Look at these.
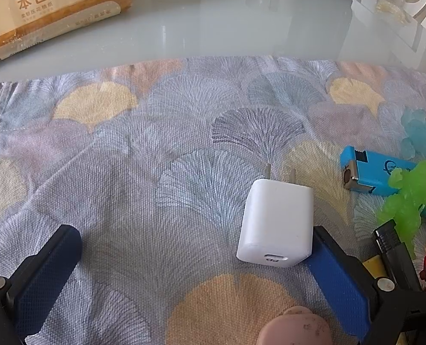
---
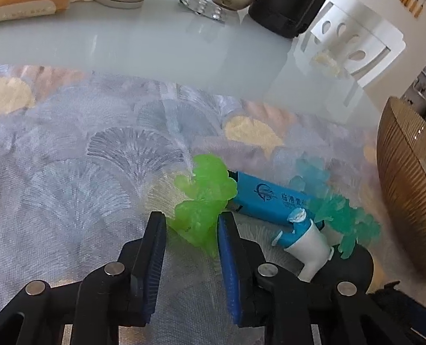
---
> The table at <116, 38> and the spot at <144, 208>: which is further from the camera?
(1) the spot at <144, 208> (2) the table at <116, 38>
2
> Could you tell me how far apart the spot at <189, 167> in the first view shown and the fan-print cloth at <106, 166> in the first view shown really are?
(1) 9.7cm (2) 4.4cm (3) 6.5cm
2
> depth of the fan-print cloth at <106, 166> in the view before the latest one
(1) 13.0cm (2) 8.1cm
1
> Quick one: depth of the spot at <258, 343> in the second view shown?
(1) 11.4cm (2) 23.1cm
1
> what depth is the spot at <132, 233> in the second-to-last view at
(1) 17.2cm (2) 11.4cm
2
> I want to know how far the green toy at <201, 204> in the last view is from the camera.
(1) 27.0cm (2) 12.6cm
2
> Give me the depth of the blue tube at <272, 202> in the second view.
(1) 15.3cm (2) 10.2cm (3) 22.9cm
1
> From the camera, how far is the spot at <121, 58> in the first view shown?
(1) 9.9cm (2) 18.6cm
2
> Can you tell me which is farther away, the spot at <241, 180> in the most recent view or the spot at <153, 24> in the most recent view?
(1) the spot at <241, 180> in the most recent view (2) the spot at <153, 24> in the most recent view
2
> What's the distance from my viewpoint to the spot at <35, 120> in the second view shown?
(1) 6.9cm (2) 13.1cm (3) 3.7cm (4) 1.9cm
2
